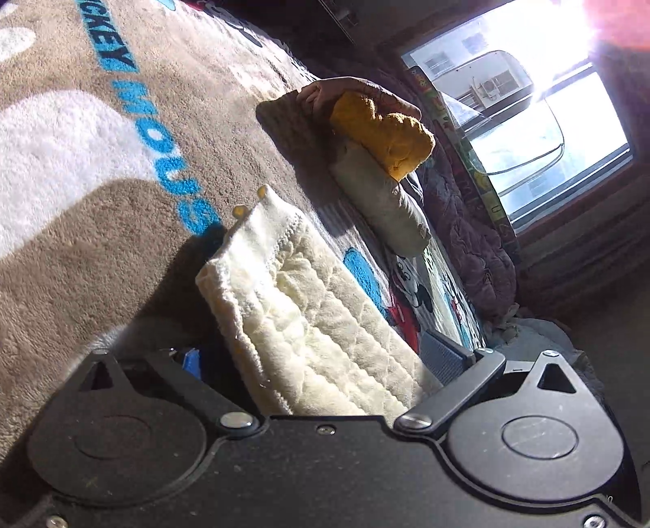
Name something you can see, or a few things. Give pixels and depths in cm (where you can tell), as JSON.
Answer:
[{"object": "brown fleece blanket", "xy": [102, 252], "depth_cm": 9.9}, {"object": "cream quilted fleece garment", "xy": [309, 309]}]

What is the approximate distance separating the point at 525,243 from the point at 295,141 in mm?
1809

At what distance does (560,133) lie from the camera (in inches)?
51.62

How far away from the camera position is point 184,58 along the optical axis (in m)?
0.215

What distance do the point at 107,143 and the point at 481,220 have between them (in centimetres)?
183.7

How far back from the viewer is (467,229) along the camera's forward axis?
1482 mm

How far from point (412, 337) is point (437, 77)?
5.456 feet

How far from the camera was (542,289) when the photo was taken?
5.303 feet

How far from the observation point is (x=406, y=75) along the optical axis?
1.438 m

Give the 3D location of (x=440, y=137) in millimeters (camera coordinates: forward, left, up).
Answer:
(1525, -645, 696)

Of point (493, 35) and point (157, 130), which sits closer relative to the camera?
point (157, 130)

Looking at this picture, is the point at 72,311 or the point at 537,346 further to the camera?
the point at 537,346

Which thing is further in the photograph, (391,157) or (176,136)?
(391,157)

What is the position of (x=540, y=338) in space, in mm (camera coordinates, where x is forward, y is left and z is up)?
(1087, -964, -350)

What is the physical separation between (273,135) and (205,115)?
0.352 feet

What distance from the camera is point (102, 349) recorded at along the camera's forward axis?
85 millimetres

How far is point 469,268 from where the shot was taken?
1.422m

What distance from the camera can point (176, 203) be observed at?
0.148 metres
